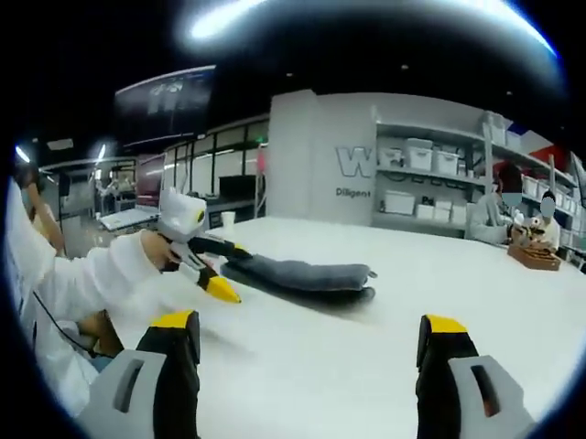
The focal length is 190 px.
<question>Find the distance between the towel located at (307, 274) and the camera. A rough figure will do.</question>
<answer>~38 centimeters</answer>
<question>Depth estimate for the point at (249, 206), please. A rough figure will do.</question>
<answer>~299 centimeters</answer>
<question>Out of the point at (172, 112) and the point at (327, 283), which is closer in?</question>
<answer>The point at (327, 283)</answer>
